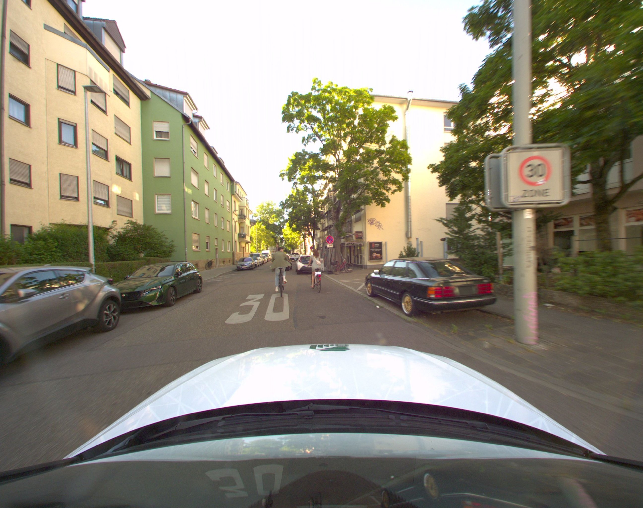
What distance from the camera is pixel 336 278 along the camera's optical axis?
1518 centimetres

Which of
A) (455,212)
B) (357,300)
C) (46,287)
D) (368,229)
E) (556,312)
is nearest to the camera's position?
(46,287)

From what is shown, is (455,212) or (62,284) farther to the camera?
(455,212)

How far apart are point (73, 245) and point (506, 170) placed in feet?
50.5

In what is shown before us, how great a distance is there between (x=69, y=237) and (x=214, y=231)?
59.9ft

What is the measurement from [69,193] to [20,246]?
207 inches

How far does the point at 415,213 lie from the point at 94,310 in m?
21.0

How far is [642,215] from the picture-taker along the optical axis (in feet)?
34.7

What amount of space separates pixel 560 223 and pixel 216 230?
30832 mm

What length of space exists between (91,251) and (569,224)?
23.3 meters

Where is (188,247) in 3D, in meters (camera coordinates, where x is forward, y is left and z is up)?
(20.75, 11.87, 0.47)

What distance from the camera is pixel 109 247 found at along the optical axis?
13757 mm

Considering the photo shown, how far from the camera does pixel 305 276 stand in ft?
54.8

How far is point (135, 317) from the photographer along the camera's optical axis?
637cm

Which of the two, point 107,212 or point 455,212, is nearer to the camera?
point 455,212

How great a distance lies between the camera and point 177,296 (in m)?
8.59

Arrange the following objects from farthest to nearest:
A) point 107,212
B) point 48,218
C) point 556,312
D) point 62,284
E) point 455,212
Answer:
point 107,212 > point 48,218 > point 455,212 > point 556,312 > point 62,284

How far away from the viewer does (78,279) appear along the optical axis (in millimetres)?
4834

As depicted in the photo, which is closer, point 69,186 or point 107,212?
point 69,186

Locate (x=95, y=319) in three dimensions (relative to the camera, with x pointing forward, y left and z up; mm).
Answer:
(5077, 4862, -1398)

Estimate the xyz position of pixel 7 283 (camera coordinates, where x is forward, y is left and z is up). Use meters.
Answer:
(3.49, 4.63, -0.44)

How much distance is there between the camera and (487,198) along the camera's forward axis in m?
4.23

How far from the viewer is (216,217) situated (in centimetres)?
2961
